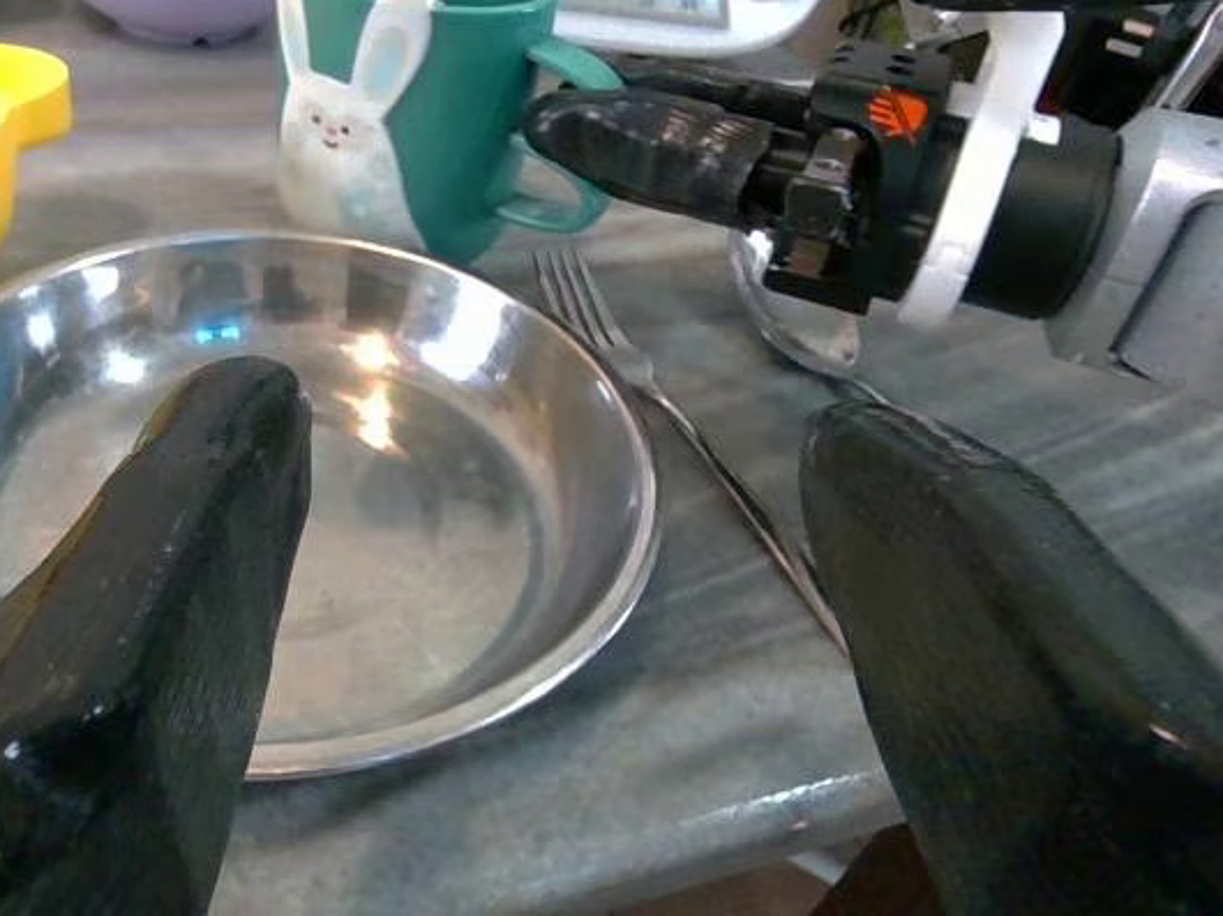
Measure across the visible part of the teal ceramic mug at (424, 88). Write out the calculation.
Real size ~ 9.2 cm
Endpoints: (285, 91), (619, 84)
Size in pixels = sqrt((619 - 285)**2 + (91 - 84)**2) = 334 px
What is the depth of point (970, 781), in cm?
7.1
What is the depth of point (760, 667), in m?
0.20
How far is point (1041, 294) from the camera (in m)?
0.21
